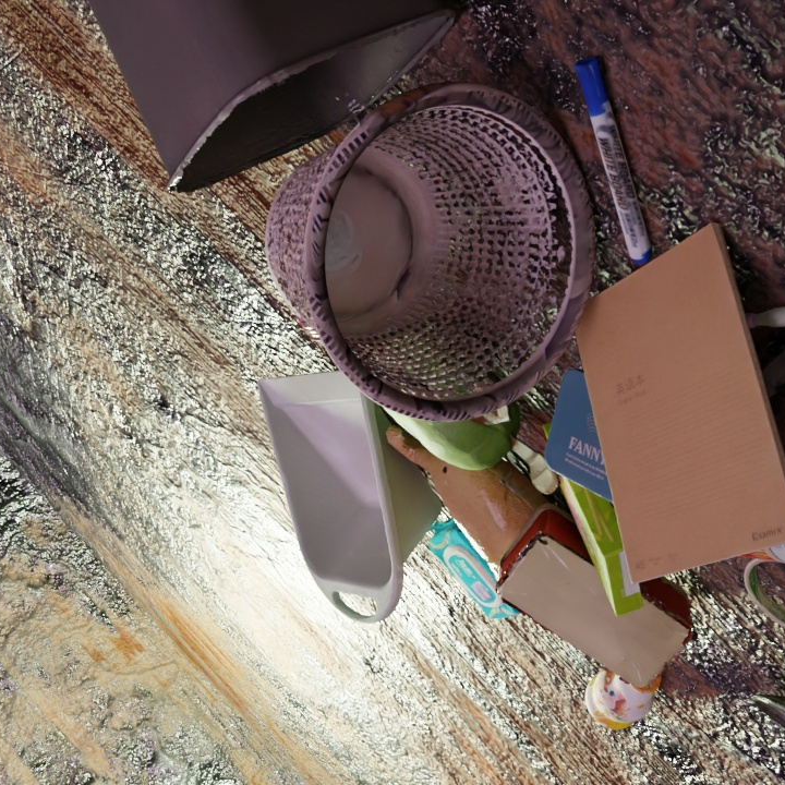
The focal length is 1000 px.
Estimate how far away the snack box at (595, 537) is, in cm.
84.3
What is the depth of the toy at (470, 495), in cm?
99.7
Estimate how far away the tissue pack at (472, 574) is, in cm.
110.7
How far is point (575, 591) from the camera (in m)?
0.861
